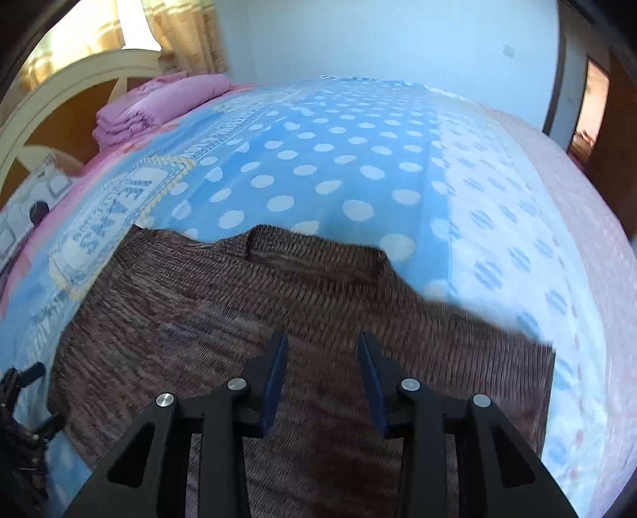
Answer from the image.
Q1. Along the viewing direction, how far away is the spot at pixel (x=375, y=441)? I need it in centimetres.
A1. 10.7 centimetres.

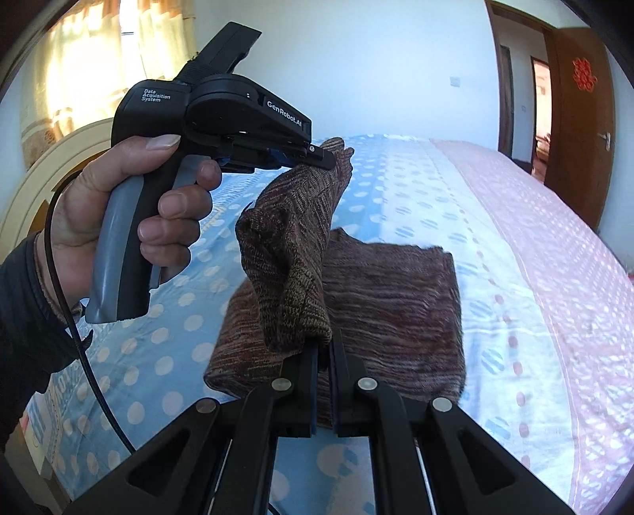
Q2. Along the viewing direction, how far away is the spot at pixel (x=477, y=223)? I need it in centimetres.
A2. 36.3 centimetres.

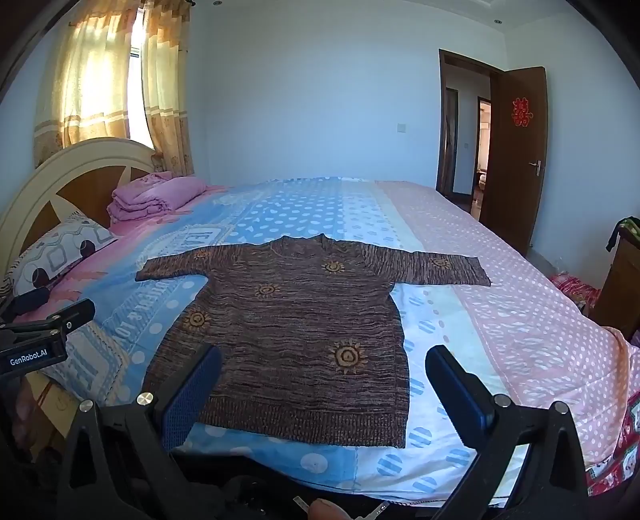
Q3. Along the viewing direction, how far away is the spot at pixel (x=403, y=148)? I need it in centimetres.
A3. 216.7 centimetres.

